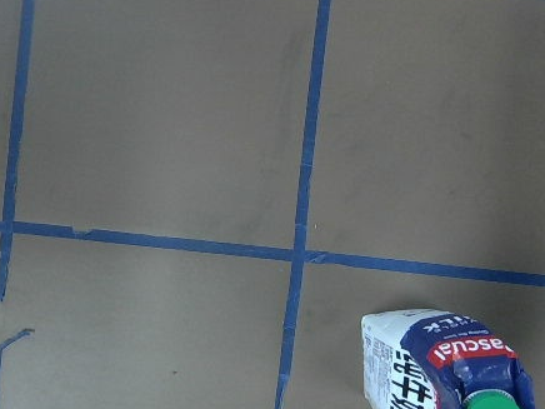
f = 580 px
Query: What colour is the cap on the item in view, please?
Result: Green.
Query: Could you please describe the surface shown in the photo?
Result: It is a plain greyish-brown surface divided by strips of blue tape.
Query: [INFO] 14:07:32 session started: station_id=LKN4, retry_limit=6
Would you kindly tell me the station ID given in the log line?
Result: The station ID is LKN4.
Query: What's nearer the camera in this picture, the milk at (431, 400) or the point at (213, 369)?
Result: the milk at (431, 400)
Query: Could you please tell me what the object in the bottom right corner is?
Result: A Pascual milk container.
